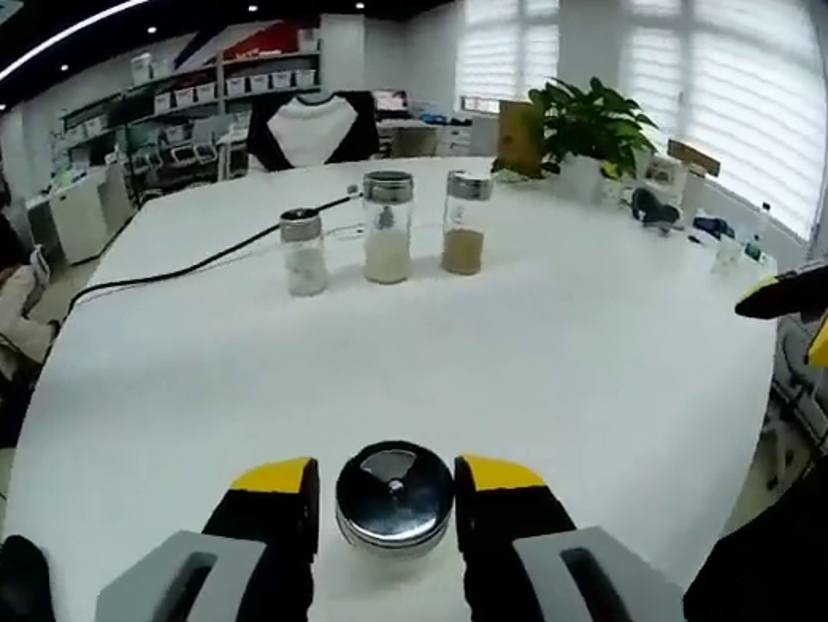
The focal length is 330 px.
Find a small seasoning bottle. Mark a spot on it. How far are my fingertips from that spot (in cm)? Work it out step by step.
Where the fingertips would meet: pixel (383, 441), depth ≈ 12.4 cm
Small seasoning bottle: pixel (300, 224), depth ≈ 32.1 cm
Ahead = object depth - fingertip depth = 32.1 - 12.4 = 19.7 cm
Right of the fingertips ≈ -8.8 cm
Down from the fingertips ≈ -13.9 cm
Total distance = √(ahead² + right² + down²) = √(19.7² + (-8.8)² + (-13.9)²) = 25.7 cm
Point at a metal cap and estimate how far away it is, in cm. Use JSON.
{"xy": [391, 188], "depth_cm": 32.4}
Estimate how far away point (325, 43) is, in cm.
358.9
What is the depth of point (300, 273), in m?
0.35
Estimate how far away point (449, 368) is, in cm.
27.8
